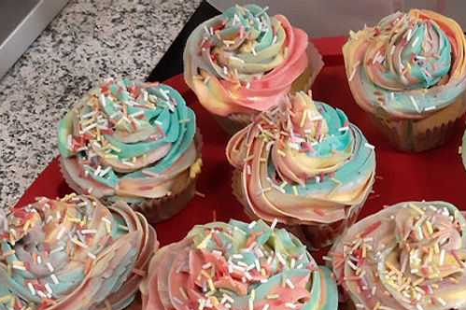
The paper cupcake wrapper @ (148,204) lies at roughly forty-six centimetres from the camera.
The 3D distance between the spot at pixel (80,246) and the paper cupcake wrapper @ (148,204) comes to six centimetres.
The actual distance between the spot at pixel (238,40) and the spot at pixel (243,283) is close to fourteen centimetres.
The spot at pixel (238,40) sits forty-seven centimetres from the camera.
